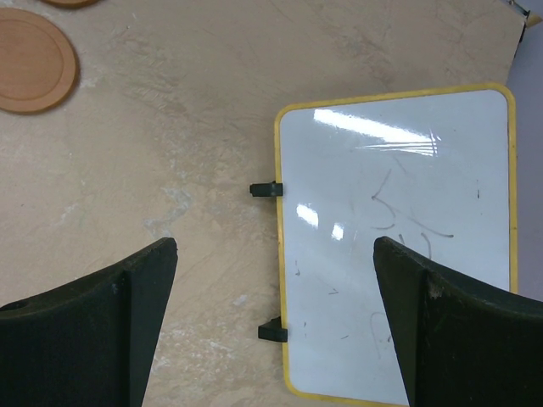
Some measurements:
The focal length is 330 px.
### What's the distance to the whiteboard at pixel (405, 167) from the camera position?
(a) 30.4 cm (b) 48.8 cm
(a) 30.4 cm

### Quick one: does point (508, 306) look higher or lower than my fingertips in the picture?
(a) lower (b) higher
(a) lower

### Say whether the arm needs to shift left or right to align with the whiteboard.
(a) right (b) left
(a) right

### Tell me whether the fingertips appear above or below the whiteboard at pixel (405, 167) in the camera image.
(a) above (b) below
(b) below

